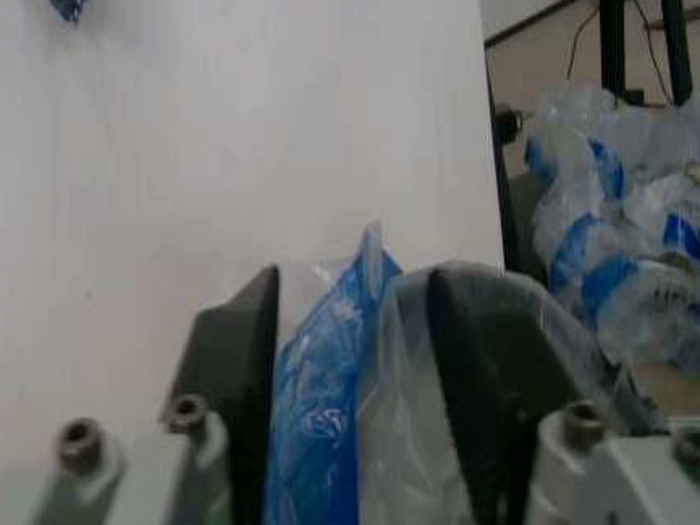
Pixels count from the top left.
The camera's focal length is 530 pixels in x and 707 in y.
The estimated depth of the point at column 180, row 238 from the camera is 46.0cm.
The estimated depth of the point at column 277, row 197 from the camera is 52.7cm.
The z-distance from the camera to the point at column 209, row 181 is 47.6cm.
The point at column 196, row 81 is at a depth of 46.1cm.
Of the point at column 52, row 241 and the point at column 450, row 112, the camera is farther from the point at column 450, row 112.
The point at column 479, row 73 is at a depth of 73.5cm.
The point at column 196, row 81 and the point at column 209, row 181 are 6.6cm apart.
